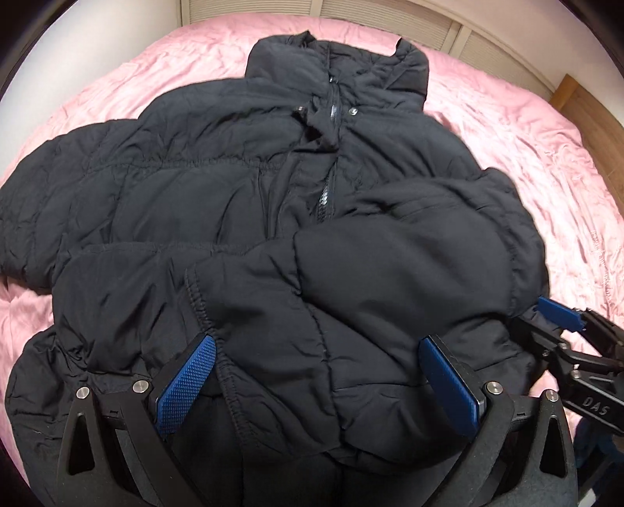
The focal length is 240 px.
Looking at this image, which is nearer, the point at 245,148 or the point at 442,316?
the point at 442,316

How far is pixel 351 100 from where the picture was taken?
0.24 metres

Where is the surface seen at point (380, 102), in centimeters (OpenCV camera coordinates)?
(7.8, -20.0, 24.1)

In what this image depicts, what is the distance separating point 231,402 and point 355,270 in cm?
9.2

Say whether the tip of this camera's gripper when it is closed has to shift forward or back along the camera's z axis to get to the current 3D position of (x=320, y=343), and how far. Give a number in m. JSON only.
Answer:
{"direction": "back", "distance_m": 0.021}

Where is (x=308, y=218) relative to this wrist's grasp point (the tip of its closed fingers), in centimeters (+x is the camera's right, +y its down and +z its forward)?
(-0.6, -6.7, 3.8)

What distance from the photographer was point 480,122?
399 millimetres

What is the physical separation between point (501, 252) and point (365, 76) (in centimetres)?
28.0

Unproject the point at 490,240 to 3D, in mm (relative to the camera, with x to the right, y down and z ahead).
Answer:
(102, -14, 114)

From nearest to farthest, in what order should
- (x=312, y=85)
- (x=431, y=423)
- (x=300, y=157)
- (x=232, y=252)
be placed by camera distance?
(x=431, y=423)
(x=232, y=252)
(x=300, y=157)
(x=312, y=85)

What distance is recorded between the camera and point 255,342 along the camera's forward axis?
0.369 feet

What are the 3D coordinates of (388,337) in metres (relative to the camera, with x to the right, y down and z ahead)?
(0.034, 0.035, 0.109)

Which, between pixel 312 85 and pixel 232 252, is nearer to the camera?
pixel 232 252

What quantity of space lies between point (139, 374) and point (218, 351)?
71 millimetres

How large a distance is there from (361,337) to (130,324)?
136 mm

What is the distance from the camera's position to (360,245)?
0.12 m

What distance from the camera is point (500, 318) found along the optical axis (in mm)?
110

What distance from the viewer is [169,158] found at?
0.17m

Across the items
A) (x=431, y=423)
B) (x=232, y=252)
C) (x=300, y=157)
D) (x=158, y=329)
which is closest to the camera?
(x=431, y=423)

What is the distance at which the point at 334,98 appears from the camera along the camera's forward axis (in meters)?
0.24

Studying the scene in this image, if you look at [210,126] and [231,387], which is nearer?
[231,387]

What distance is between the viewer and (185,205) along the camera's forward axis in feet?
0.51

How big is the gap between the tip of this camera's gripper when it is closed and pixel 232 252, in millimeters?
74

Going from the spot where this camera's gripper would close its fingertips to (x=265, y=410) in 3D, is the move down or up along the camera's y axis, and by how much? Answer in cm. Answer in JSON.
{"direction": "down", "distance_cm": 3.8}

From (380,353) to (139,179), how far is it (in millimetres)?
224

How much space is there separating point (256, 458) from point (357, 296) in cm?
10.1

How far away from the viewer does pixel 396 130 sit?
218mm
